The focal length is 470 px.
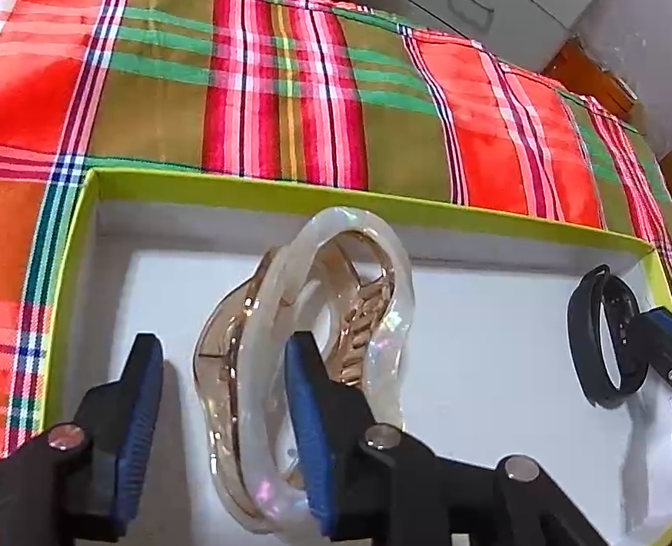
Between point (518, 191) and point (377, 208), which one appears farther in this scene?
point (518, 191)

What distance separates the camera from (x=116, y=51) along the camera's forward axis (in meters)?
0.160

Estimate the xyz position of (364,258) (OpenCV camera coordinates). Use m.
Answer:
(0.009, -0.005, 0.151)

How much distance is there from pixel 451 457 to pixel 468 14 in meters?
0.803

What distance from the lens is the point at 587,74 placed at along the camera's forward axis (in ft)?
3.071

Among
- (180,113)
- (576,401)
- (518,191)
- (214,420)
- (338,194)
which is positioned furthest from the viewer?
(518,191)

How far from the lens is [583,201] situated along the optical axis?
260 millimetres

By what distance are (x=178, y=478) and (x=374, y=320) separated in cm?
6.9

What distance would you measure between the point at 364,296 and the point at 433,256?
5.0cm

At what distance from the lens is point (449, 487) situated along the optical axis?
0.077 m

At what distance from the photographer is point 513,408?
0.176 m

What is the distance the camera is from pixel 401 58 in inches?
9.10

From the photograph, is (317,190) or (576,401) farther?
(576,401)

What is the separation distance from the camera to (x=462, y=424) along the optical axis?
0.536 ft

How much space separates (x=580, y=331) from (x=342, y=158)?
13.5 cm

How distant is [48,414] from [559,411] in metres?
0.193

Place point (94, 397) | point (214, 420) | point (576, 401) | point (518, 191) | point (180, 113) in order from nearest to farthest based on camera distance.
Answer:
point (94, 397) < point (214, 420) < point (180, 113) < point (576, 401) < point (518, 191)

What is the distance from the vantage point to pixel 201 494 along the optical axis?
11.8 cm

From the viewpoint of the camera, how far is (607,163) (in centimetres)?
30.2

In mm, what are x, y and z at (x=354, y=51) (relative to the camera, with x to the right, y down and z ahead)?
(13, -107, 216)

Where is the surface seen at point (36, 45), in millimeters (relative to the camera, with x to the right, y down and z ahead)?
(-115, -90, 143)

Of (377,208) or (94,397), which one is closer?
(94,397)

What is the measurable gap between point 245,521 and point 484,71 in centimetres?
25.6
